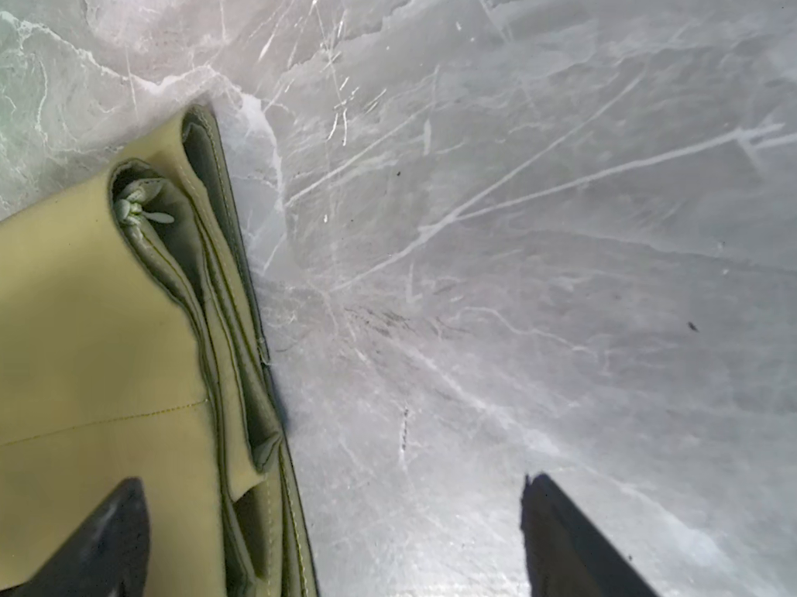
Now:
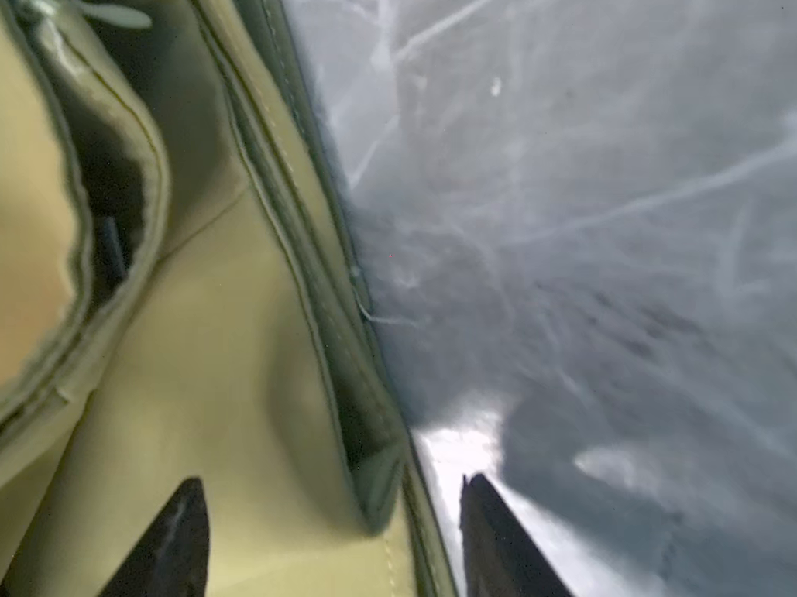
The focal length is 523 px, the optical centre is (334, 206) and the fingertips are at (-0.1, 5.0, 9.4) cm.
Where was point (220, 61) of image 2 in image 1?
[201, 232]
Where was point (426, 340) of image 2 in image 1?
[301, 348]
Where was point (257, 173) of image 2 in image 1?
[214, 291]
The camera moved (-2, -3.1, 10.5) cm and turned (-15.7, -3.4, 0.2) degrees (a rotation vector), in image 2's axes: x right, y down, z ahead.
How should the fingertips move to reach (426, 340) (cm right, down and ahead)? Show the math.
Match in image 1: (301, 348)
Lens distortion: small
Corrected for the turn = (301, 348) rotated by (15.7, 3.4, -0.2) degrees = (333, 201)
Disparity in y = 201 - 340 = -139 px
Pixels from centre = 201 - 206 = -5 px
Depth = (focal length * move down - pixels from centre * move ahead) / disparity = (523 * (-3.1) - (-5) * 10.5) / (-139) = (-1621.3 - (-52.5)) / (-139) = -1568.8 / (-139) = 11.3 cm
Right of the camera: about 2.0 cm
Down from the camera: about 2.7 cm
From the fingertips = (right, down, depth) - fingertips = (2.0, 2.7, 11.3) - (-0.1, 5.0, 9.4) = (2.1, -2.3, 1.9) cm
Would closing now pinch that exact spot? no
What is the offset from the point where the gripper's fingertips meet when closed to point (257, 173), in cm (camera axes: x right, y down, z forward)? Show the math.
Match in image 1: (214, 291)
Lens distortion: small, but non-square pixels can throw off triangulation
Depth by eye: about 10.8 cm
Right of the camera = (x - centre x) * depth / focal length = (257 - 334) * 10.8 / 523 = -1.6 cm
Down from the camera = (y - centre y) * depth / focal length = (173 - 206) * 10.8 / 523 = -0.7 cm
From the fingertips = (right, down, depth) - fingertips = (-1.6, -0.7, 10.8) - (-0.1, 5.0, 9.4) = (-1.5, -5.7, 1.4) cm
Would closing now pinch that exact spot? no
